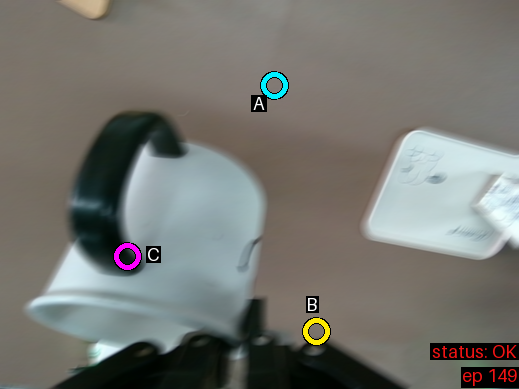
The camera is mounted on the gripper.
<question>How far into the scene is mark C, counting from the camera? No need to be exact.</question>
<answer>105 mm</answer>
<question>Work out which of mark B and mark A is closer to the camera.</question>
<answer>Mark A</answer>
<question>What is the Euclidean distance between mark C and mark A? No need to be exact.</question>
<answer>426 mm</answer>
